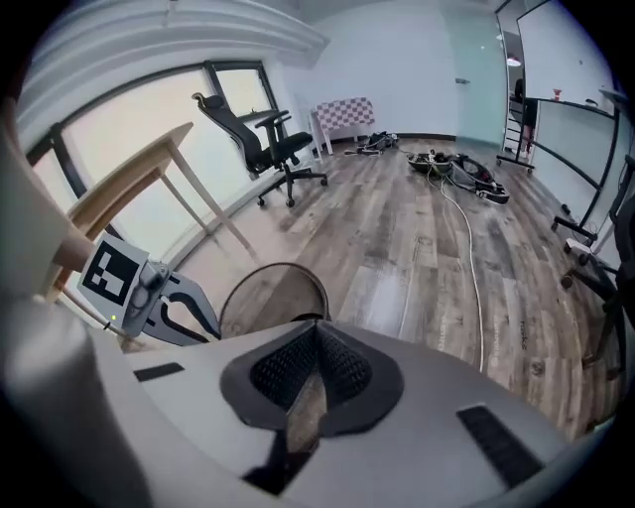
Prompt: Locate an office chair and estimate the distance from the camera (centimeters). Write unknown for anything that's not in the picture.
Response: (249,149), 91 centimetres

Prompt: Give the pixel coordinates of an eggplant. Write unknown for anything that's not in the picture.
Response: unknown

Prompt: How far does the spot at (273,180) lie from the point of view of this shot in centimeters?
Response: 175 centimetres

